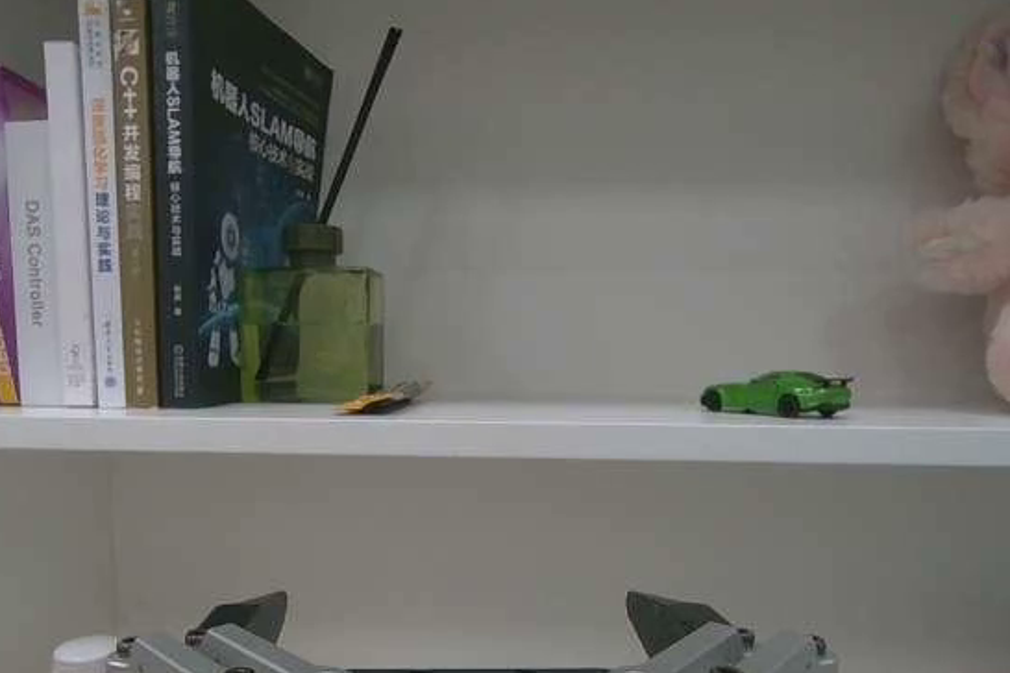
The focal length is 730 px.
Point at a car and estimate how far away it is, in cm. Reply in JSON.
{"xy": [777, 396], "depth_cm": 39.1}
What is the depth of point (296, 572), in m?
0.63
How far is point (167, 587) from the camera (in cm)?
64.2
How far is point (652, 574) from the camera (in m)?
0.60
